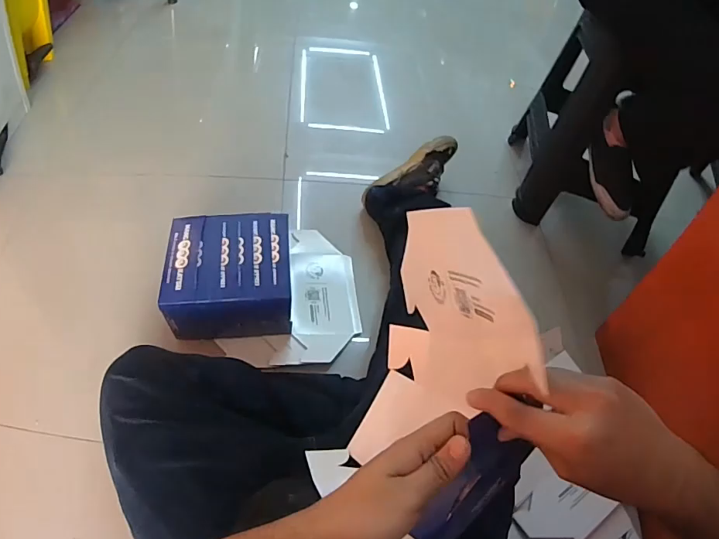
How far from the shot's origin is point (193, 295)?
69.0 centimetres

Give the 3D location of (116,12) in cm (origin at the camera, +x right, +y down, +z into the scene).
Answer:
(-103.8, -111.2, 162.5)

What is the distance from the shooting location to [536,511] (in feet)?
2.09

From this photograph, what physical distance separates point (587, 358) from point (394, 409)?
55.2 cm

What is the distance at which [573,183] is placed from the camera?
37.87 inches

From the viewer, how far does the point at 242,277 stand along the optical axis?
717mm

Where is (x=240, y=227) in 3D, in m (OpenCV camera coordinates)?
(-0.198, -0.070, 0.773)

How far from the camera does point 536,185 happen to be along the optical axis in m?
1.03

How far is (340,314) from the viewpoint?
849mm

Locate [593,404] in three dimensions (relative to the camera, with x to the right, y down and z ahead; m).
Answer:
(0.138, 0.079, 0.248)

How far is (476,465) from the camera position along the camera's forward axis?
11.86 inches

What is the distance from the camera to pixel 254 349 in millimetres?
770

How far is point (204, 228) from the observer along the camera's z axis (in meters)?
0.77
